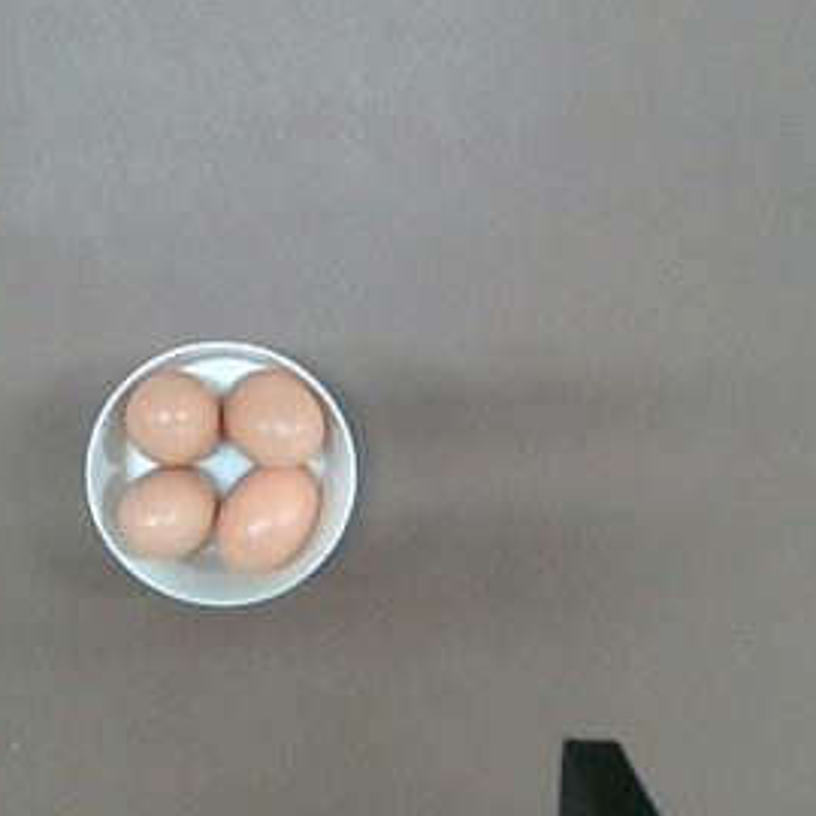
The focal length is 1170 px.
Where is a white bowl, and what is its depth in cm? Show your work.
Pixel: (197, 581)
Endpoints: (89, 474), (355, 474)
Size in pixels = 355 - 89 = 266 px
Real size ~ 12.1 cm
Depth = focal length * real size / size in pixels = 1170 * 12.1 / 266 = 53.2 cm
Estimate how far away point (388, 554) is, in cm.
57.1
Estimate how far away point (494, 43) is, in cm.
54.6
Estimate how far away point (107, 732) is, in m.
0.578
